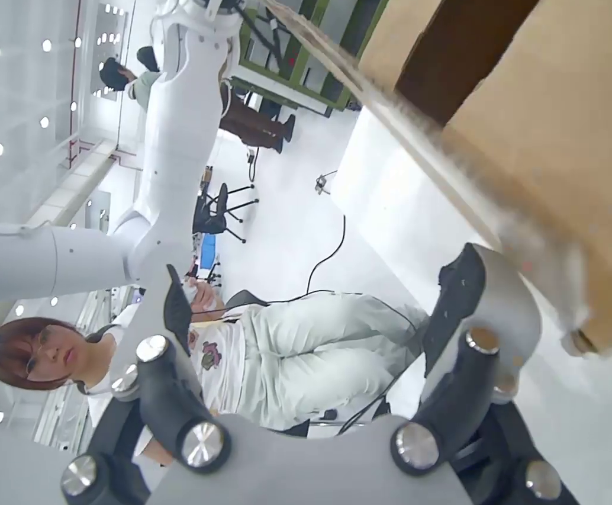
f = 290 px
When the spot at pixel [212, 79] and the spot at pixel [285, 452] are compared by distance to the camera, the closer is the spot at pixel [285, 452].
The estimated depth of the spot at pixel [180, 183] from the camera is 16 inches.
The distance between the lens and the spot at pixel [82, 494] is 2 inches.
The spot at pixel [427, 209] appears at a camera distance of 15 inches.
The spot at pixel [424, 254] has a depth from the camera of 15 inches.
